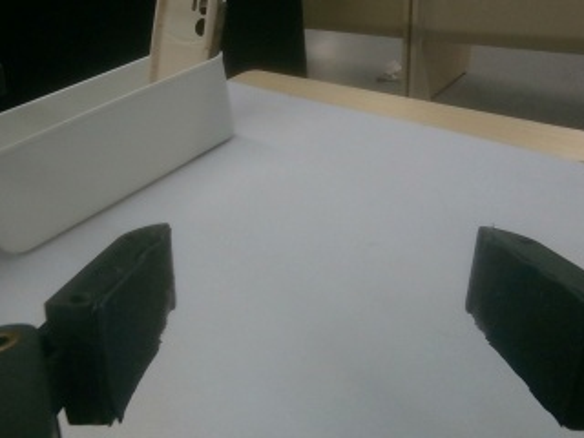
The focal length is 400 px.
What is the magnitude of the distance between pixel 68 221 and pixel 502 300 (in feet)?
1.22

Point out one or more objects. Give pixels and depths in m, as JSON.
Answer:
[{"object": "bin", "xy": [97, 145], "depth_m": 0.352}]

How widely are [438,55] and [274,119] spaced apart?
5.686 ft

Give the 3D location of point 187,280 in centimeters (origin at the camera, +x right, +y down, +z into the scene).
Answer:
(-7.9, 4.6, 29.7)

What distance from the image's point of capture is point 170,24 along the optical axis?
1.441 ft

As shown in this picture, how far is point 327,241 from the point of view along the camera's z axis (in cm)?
30.8

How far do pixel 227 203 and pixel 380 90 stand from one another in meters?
1.99

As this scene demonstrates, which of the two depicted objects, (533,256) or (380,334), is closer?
(533,256)

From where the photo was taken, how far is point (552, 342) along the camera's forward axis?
7.4 cm

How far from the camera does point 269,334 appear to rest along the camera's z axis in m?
0.25

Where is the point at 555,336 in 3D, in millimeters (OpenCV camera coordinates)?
(48, 21, 73)

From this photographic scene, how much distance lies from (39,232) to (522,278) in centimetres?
37.8

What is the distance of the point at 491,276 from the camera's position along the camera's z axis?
0.09 meters

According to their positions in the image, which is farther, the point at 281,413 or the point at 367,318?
the point at 367,318

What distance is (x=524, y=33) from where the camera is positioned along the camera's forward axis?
142.8 centimetres

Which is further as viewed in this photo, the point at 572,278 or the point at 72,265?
the point at 72,265

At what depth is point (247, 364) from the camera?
23.6 cm

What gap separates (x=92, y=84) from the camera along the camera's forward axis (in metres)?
0.42
